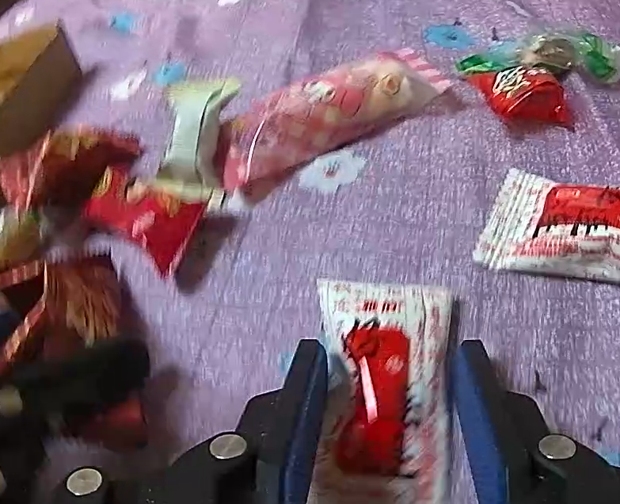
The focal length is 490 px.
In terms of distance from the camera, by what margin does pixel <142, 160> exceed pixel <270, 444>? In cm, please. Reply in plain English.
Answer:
Estimated 12.7 cm.
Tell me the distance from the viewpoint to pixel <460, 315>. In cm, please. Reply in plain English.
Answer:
The depth is 13.3 cm.
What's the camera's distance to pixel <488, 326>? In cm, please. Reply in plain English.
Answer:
12.8 cm, roughly.
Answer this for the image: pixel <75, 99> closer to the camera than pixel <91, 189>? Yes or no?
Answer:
No
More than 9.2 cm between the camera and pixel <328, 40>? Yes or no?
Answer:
Yes
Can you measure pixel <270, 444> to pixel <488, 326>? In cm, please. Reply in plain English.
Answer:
It comes to 7.4 cm.
